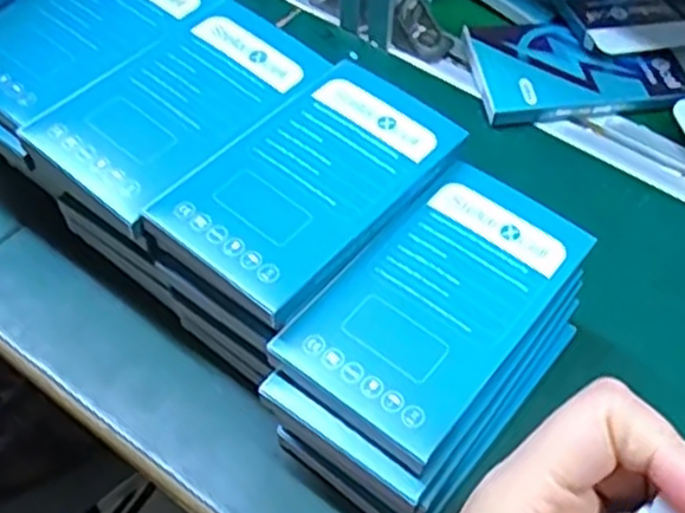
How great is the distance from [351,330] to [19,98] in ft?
0.638

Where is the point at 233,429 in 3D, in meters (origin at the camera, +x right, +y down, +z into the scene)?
(-0.049, 0.078, 0.360)

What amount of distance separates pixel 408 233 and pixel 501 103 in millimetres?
165

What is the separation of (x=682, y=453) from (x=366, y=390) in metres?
0.127

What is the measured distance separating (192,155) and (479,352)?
0.152 metres

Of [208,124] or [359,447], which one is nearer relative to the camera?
[359,447]

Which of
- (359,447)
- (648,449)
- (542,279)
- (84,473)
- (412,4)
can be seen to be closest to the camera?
(648,449)

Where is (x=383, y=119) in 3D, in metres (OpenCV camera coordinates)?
(0.019, -0.063, 0.365)

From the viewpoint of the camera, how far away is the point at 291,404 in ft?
1.043

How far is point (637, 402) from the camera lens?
206 mm

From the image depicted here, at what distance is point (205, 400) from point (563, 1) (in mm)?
346

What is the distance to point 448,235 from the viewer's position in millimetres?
345

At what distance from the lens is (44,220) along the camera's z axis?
426 millimetres

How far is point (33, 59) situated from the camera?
38.3cm

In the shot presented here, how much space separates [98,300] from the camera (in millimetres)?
402

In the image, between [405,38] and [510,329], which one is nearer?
[510,329]

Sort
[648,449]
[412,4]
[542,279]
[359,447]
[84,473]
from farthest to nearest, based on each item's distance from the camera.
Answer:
[84,473]
[412,4]
[542,279]
[359,447]
[648,449]

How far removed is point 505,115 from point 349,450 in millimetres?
250

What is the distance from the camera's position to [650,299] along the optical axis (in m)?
0.409

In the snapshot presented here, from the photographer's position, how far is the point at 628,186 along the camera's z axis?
45.8cm

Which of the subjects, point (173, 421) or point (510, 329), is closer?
point (510, 329)

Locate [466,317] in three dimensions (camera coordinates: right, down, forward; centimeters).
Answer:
(5.0, 2.5, 32.0)

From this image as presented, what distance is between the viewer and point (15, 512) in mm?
1054
